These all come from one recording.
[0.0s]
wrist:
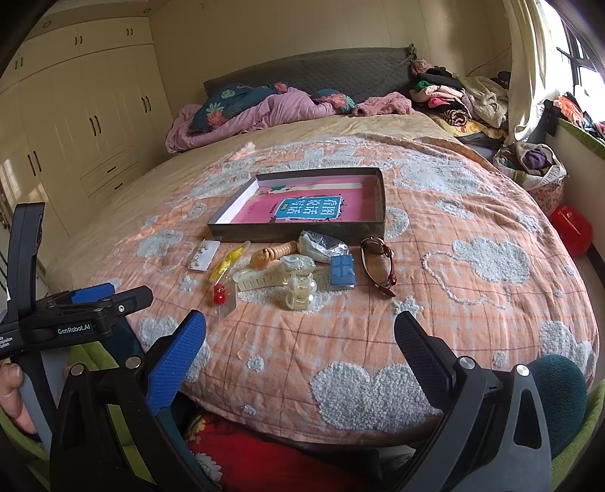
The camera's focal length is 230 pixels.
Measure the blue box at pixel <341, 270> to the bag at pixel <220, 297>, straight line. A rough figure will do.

approximately 6 inches

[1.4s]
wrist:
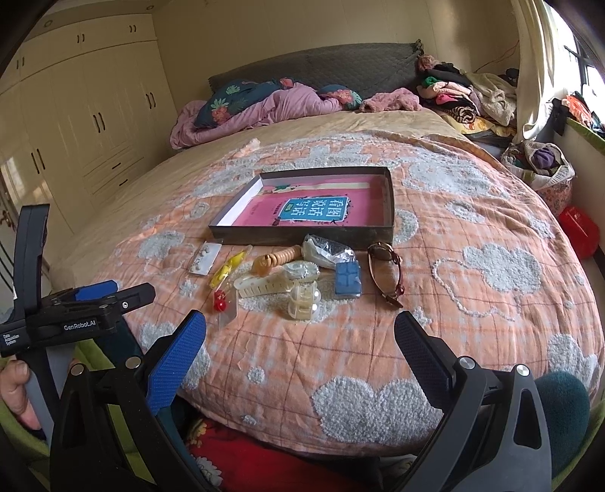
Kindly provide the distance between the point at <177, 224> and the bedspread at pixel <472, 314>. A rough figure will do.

approximately 24 inches

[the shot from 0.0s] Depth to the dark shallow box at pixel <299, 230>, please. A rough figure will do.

approximately 14 inches

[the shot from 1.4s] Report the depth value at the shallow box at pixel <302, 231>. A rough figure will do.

approximately 13 inches

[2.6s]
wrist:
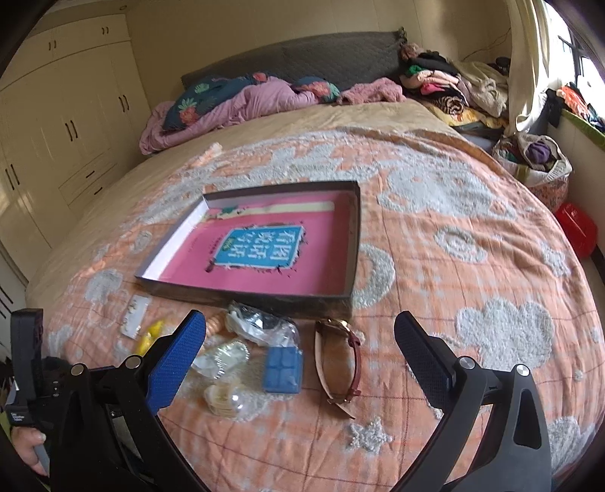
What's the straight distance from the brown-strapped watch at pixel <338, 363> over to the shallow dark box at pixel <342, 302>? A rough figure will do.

approximately 2 inches

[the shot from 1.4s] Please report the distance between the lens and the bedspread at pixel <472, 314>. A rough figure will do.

approximately 8 inches

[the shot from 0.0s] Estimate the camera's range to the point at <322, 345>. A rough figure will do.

approximately 9 inches

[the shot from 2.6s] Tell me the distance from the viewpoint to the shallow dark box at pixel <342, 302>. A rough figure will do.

approximately 8 inches

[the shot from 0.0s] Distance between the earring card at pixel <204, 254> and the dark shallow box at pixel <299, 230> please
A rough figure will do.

approximately 7 inches

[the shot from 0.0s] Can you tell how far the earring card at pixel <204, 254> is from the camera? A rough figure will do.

approximately 15 inches

